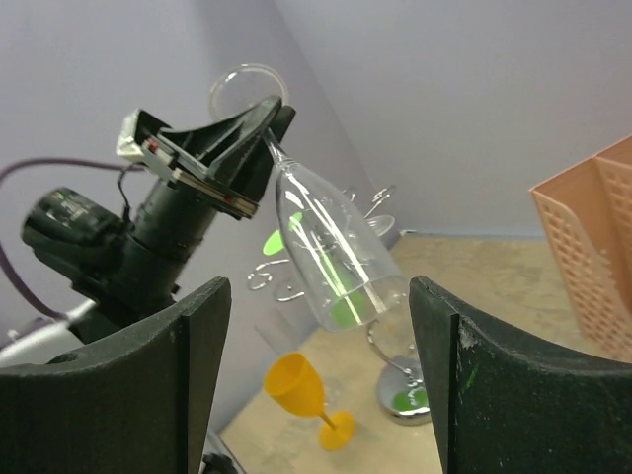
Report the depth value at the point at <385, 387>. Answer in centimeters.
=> 68.2
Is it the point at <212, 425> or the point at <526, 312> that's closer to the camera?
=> point at <526, 312>
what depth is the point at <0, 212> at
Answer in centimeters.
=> 68.6
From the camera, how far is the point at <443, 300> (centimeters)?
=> 11.3
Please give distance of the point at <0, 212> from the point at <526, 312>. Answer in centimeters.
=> 95.2
